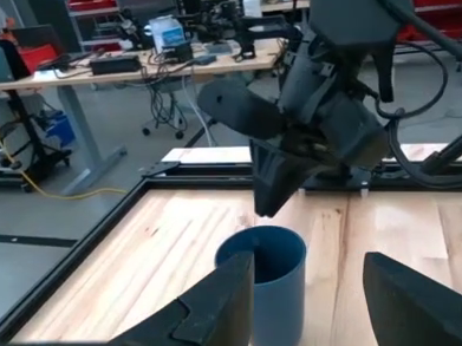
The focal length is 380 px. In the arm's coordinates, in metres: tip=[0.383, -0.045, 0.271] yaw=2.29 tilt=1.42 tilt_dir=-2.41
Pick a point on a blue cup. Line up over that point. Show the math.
Blue cup: pixel (274, 242)
Going straight down, the gripper lands: below the picture
Gap right in the picture ~ -0.026 m
Gap up in the picture ~ 0.247 m
Picture right, in the arm's axes = (cos(yaw), sin(yaw)) = (cos(2.29), sin(2.29)) = (-0.659, 0.752)
Picture up, in the arm's axes = (-sin(yaw), cos(yaw)) = (-0.752, -0.659)
Move = gap right * picture right + gap up * picture up = -0.026 * (-0.659, 0.752) + 0.247 * (-0.752, -0.659) = (-0.169, -0.182) m
New position = tip + move = (0.383, -0.045) + (-0.169, -0.182) = (0.214, -0.227) m
Length of the move = sqrt((-0.169)**2 + (-0.182)**2) = 0.248 m
Lined up before the move (within 0.02 m)? 0.248 >= 0.02, so no
